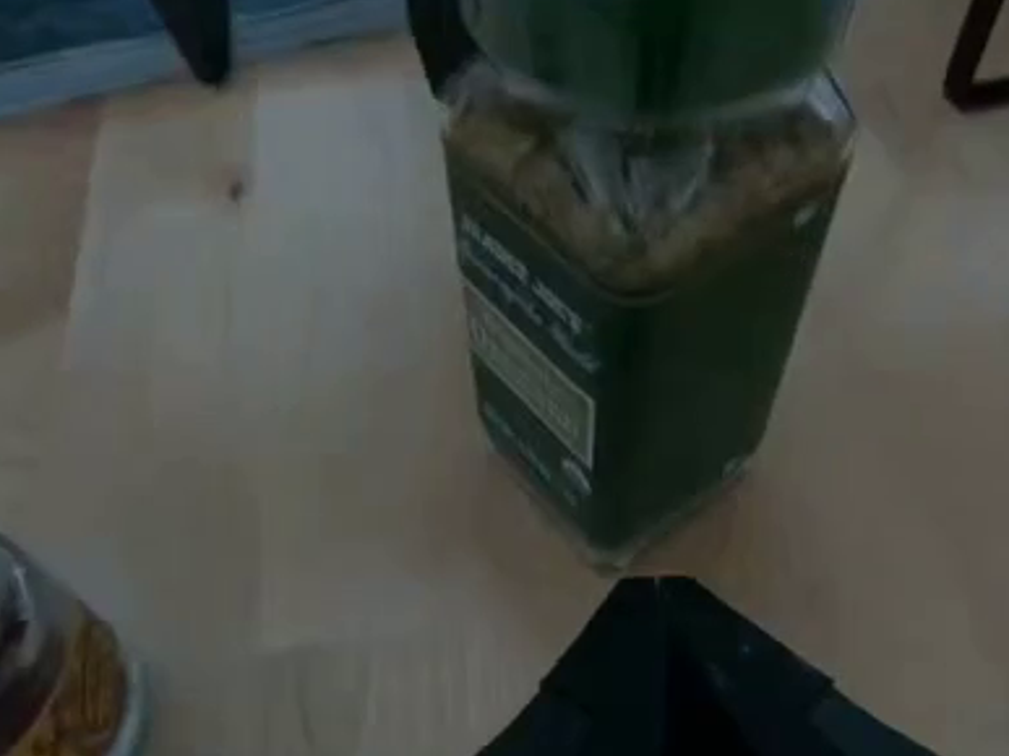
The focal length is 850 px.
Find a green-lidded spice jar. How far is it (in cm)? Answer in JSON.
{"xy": [650, 136], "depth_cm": 10.1}
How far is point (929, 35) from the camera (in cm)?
27.0
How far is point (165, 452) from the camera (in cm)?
17.7
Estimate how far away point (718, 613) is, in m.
0.09
